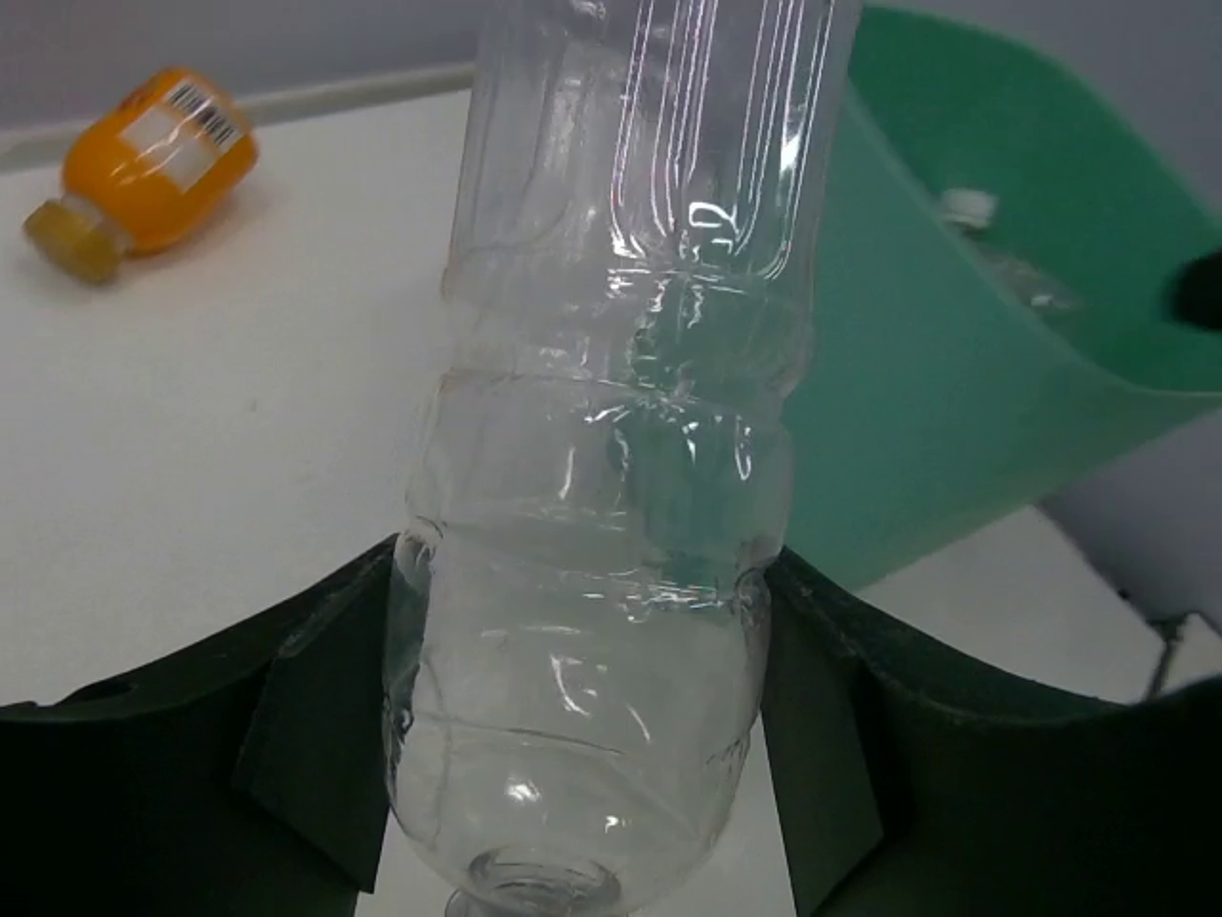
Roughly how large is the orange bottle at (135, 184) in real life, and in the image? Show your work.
Real size ≈ 12.3 cm
Endpoints: (57, 263), (225, 95)
Size in the image = √((225 - 57)² + (263 - 95)²) = 238 px
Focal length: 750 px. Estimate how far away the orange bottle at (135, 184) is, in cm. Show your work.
Depth = focal length × real size / size in the image = 750 × 12.3 / 238 = 38.8 cm
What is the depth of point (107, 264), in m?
0.380
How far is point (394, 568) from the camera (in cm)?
12.7
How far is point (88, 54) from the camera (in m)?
0.431
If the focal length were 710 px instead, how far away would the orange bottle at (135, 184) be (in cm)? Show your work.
Depth = focal length × real size / size in the image = 710 × 12.3 / 238 = 36.7 cm
